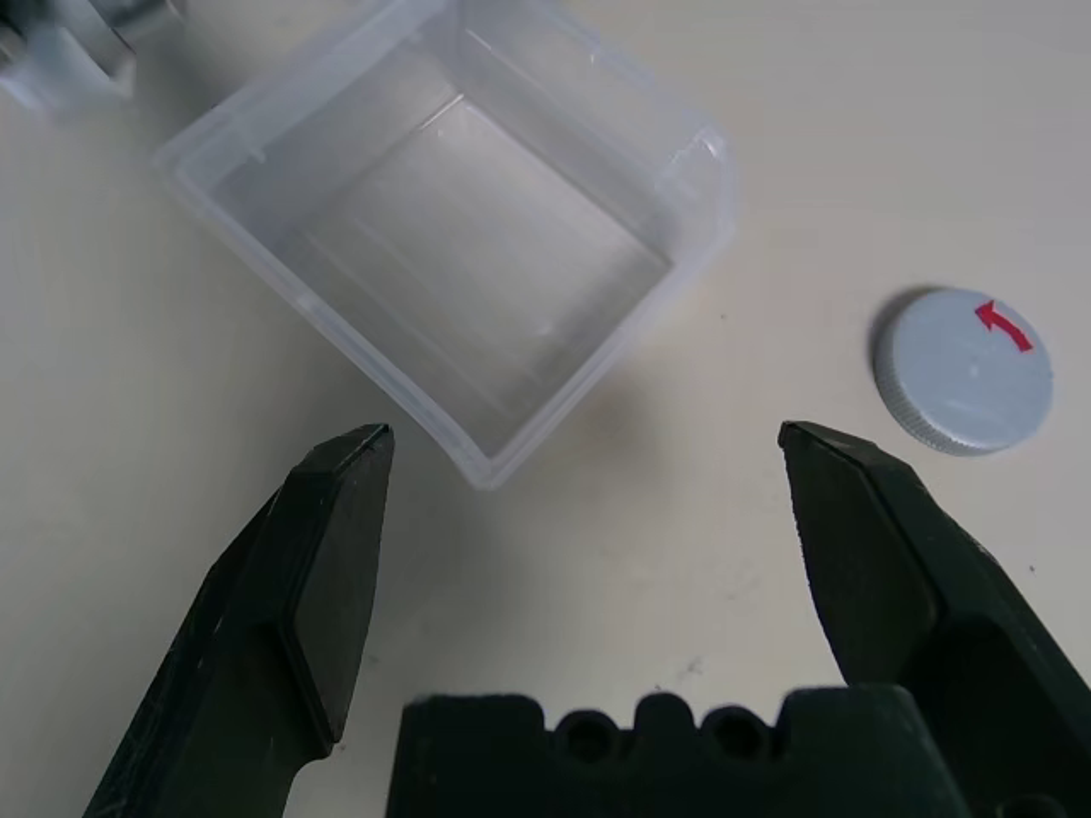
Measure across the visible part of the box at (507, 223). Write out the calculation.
Physical span: about 13.1 cm
Endpoints: (318, 38), (625, 338)
Span in pixels = sqrt((625 - 318)^2 + (338 - 38)^2) = 429 px
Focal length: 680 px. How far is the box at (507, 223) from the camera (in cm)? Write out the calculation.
Depth = focal length * physical span / span in pixels = 680 * 13.1 / 429 = 20.8 cm
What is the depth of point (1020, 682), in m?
0.07
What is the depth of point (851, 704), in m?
0.06
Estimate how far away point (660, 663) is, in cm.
16.7
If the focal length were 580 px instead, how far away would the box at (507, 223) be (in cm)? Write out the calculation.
Depth = focal length * physical span / span in pixels = 580 * 13.1 / 429 = 17.7 cm
